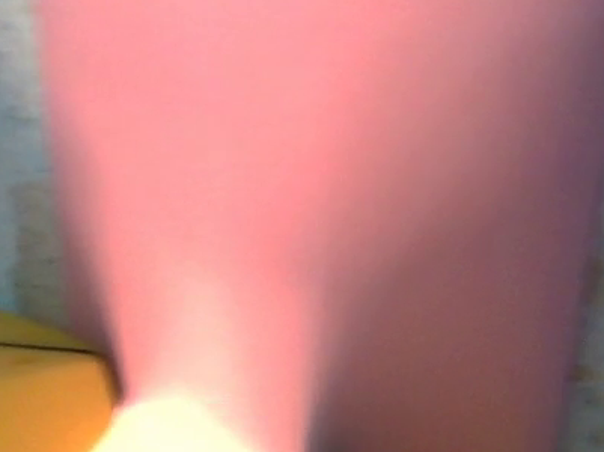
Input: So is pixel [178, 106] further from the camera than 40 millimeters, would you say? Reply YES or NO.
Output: YES
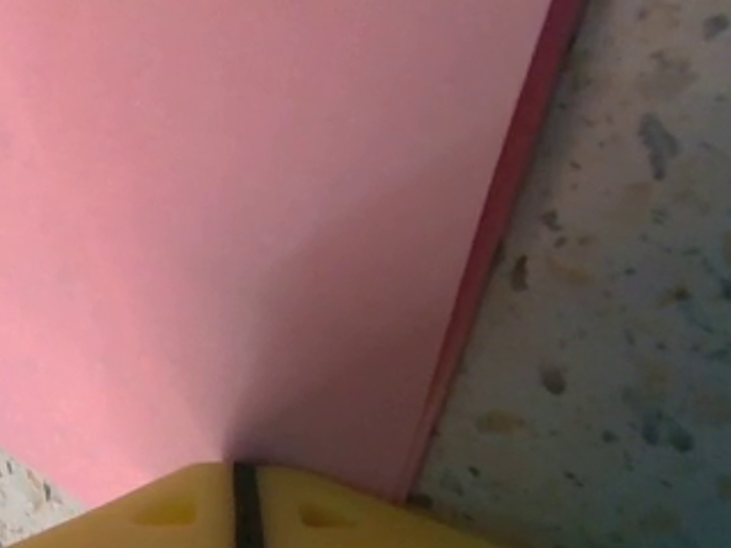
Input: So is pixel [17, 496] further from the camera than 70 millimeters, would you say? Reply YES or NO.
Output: YES
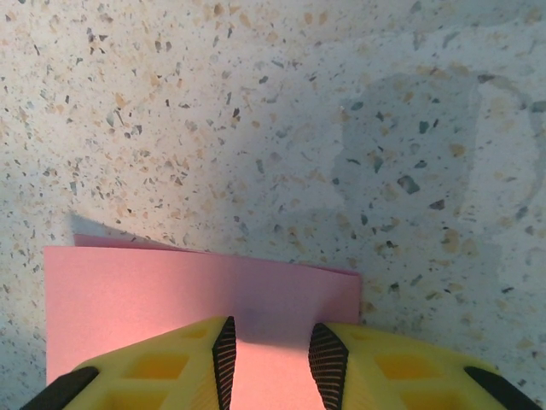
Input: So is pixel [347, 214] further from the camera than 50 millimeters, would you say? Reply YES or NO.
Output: YES
